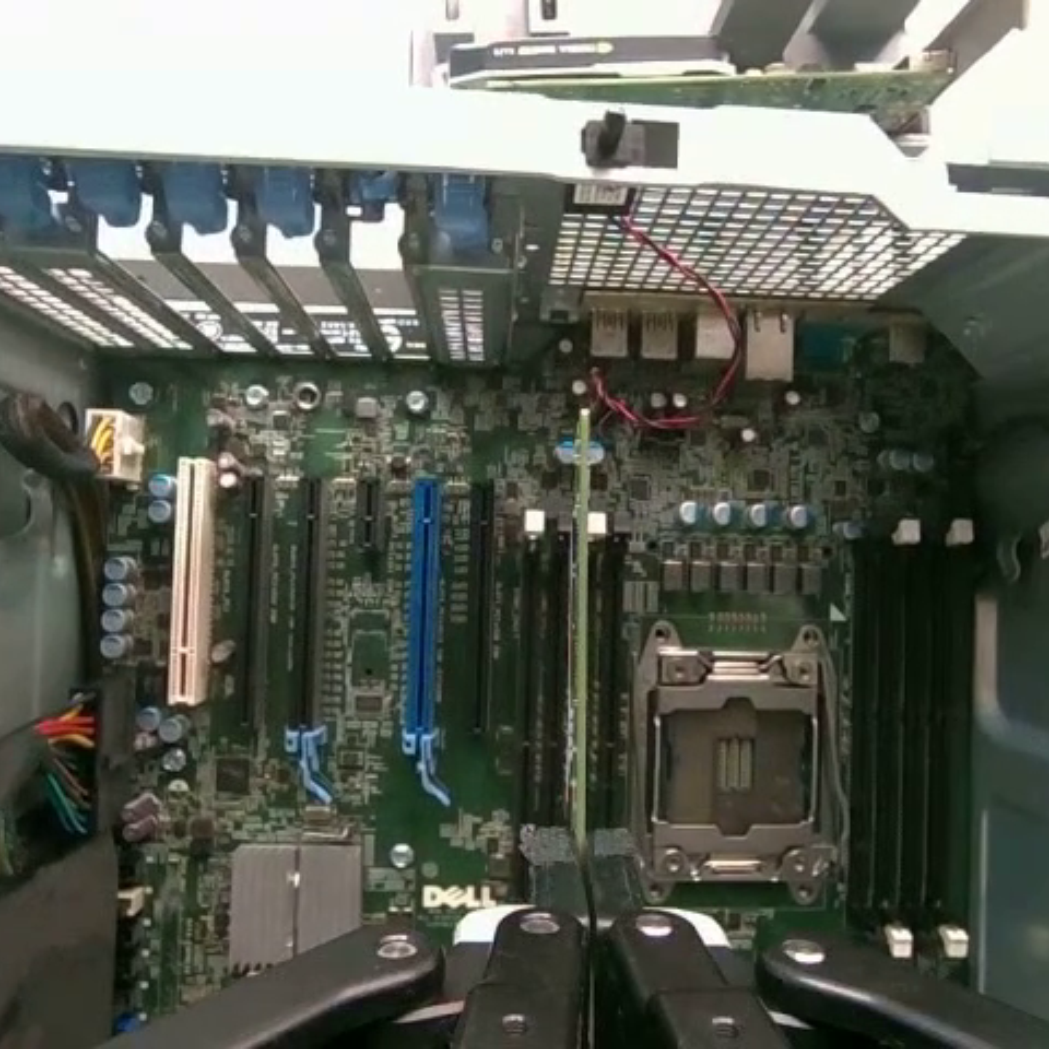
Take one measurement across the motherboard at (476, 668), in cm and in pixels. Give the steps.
Physical size ≈ 26.2 cm
Edge pixels: (136, 687), (852, 649)
Apparent size = √((852 - 136)² + (687 - 649)²) = 717 px
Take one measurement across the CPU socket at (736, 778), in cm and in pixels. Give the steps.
Physical size ≈ 8.3 cm
Edge pixels: (736, 652), (736, 879)
Apparent size = 879 - 652 = 227 px
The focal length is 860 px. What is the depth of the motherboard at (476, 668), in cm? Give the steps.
Depth = focal length · physical size / apparent size = 860 · 26.2 / 717 = 31.4 cm
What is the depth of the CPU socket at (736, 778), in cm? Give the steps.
Depth = focal length · physical size / apparent size = 860 · 8.3 / 227 = 31.4 cm
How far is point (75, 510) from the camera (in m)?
0.298
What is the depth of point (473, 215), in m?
0.201
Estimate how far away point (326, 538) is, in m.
0.313
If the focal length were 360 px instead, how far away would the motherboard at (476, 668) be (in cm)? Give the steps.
Depth = focal length · physical size / apparent size = 360 · 26.2 / 717 = 13.2 cm
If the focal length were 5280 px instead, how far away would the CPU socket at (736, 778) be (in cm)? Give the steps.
Depth = focal length · physical size / apparent size = 5280 · 8.3 / 227 = 193.1 cm
